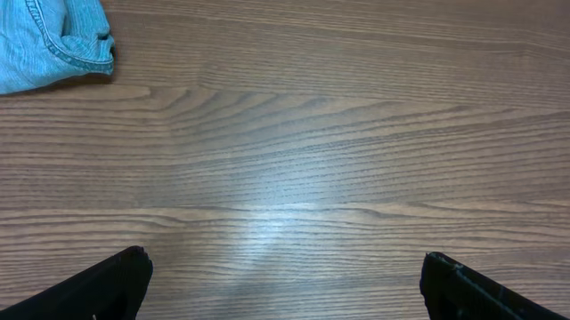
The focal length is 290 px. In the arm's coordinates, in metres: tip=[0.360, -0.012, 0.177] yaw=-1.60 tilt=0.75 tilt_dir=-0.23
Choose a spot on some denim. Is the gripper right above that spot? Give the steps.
Denim: pixel (56, 39)
Where the gripper would land: (249, 248)
Error right in the picture ≈ -0.170 m
Error up in the picture ≈ 0.166 m
Picture right, in the arm's axes = (cos(yaw), sin(yaw)) = (cos(-1.60), sin(-1.60)) = (-0.029, -1.000)
Picture up, in the arm's axes = (-sin(yaw), cos(yaw)) = (1.000, -0.029)
Move = error right × picture right + error up × picture up = -0.170 × (-0.029, -1.000) + 0.166 × (1.000, -0.029) = (0.171, 0.165) m
Target = tip + move = (0.360, -0.012) + (0.171, 0.165) = (0.531, 0.153) m
Distance to move = √(0.171² + 0.165²) = 0.238 m
Lined up (within 0.02 m)? 0.238 ≥ 0.02, so no
